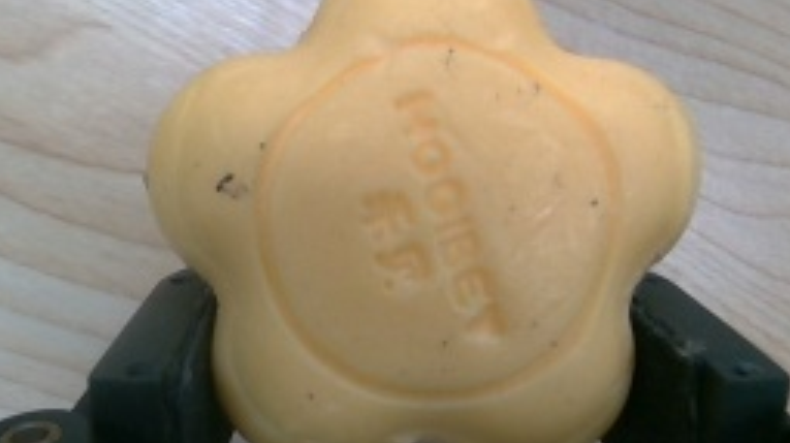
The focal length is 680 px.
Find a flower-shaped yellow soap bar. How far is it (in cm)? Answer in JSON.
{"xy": [422, 175], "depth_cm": 6.3}
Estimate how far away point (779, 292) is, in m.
0.130
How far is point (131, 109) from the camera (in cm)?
11.8
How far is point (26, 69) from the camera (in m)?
0.117
